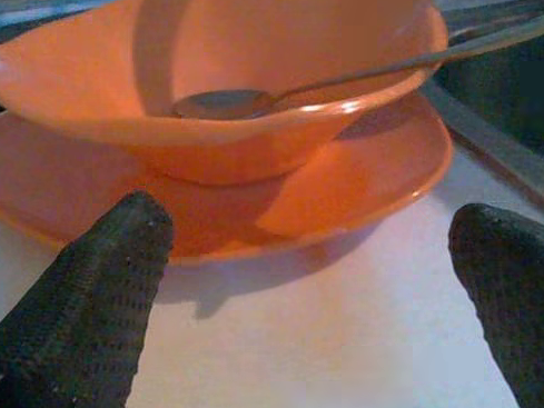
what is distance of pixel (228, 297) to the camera Roughly 0.169 m
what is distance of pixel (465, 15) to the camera Roughly 0.403 m
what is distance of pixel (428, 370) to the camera Roughly 0.144 m
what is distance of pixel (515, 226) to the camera Roughly 0.082 m
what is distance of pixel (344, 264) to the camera Roughly 0.178 m
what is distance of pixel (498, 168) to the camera Roughly 0.217 m
